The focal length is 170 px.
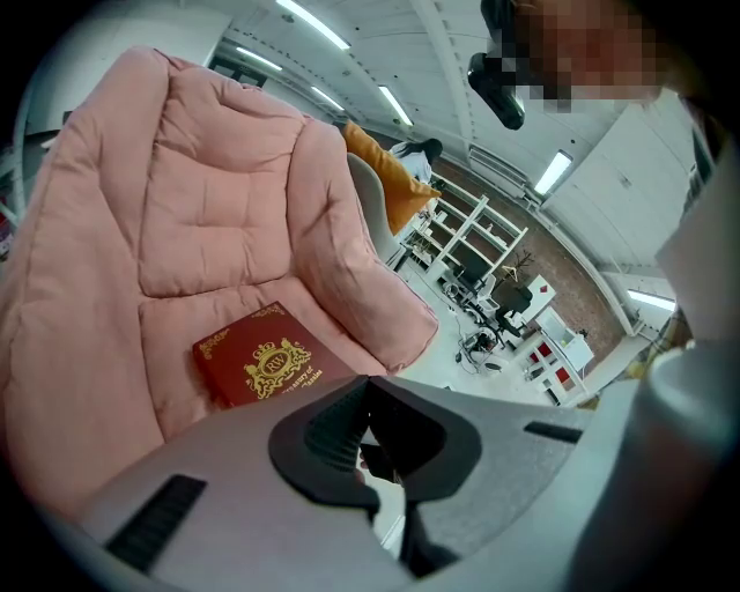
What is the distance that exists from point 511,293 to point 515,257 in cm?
81.3

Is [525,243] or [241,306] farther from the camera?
[525,243]

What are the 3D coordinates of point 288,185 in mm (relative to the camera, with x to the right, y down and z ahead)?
(-217, -299, 419)

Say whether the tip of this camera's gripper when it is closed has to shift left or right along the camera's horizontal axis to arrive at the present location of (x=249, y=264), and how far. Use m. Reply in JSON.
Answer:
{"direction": "left", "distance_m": 0.290}

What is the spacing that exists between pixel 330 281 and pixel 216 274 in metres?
0.258

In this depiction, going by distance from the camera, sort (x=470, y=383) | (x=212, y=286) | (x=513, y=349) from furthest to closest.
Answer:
(x=513, y=349) → (x=470, y=383) → (x=212, y=286)

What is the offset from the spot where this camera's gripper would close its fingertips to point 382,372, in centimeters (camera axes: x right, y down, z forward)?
(2.7, 12.5, 25.5)

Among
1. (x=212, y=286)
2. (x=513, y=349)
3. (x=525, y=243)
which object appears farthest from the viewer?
(x=513, y=349)

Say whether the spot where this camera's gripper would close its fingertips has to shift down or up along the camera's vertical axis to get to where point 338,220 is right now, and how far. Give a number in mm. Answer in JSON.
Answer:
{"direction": "up", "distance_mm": 236}

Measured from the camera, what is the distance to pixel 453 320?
2.518 meters

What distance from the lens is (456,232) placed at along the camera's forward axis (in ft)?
11.163

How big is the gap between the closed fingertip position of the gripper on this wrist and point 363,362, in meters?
0.262

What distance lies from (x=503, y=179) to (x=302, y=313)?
176.46 inches

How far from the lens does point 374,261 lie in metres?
0.415

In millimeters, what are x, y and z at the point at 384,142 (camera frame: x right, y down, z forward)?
(517, -4278, 4052)

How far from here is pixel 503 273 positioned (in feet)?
10.319

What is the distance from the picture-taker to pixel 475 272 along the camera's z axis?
10.713 feet

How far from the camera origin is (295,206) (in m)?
0.428

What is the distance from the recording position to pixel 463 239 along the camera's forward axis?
133.29 inches

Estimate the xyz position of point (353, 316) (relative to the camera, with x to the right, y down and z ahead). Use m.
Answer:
(-0.028, 0.051, 0.369)

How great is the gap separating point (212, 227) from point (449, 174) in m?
4.803

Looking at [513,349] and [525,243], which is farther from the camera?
[513,349]

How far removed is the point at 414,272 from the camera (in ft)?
10.420

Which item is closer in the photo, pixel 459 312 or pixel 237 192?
pixel 237 192

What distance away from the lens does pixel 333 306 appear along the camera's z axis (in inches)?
15.51

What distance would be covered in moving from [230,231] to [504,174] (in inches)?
173.41

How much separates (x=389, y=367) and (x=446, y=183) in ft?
14.116
